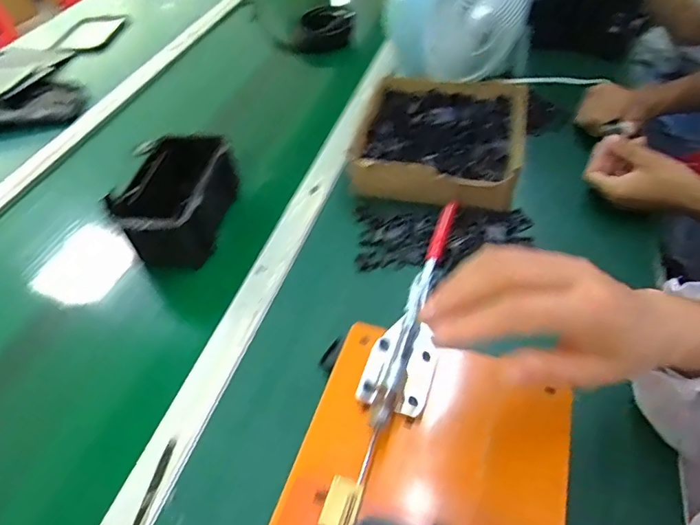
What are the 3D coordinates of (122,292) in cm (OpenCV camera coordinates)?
(-65.4, 8.6, 141.6)

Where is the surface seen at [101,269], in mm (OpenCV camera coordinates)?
(-742, 19, 1468)

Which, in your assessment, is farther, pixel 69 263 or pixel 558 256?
pixel 69 263

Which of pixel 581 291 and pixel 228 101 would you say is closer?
pixel 581 291

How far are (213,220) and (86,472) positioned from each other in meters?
1.165

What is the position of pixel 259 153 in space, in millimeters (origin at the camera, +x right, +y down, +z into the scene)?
(-193, -232, 1048)

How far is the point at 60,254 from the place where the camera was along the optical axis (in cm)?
139.8

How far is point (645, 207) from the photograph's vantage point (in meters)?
0.566

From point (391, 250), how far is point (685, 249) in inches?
15.72

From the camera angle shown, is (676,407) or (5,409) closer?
(676,407)

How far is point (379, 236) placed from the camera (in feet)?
1.944

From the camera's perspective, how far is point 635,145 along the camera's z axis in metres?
0.576

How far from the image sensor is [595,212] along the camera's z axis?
1.970 ft

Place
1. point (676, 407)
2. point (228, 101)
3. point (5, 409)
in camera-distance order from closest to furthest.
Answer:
1. point (676, 407)
2. point (228, 101)
3. point (5, 409)

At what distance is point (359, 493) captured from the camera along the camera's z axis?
30.0 centimetres

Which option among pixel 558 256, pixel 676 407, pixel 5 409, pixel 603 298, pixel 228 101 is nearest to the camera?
pixel 603 298

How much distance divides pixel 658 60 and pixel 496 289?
1.029m

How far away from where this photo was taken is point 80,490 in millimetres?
1364

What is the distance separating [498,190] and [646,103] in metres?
0.298

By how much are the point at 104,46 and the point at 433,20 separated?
73.5cm

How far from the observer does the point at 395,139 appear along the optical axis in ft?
2.213

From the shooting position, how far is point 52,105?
0.863 m

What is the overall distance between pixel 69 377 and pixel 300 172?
92.6cm
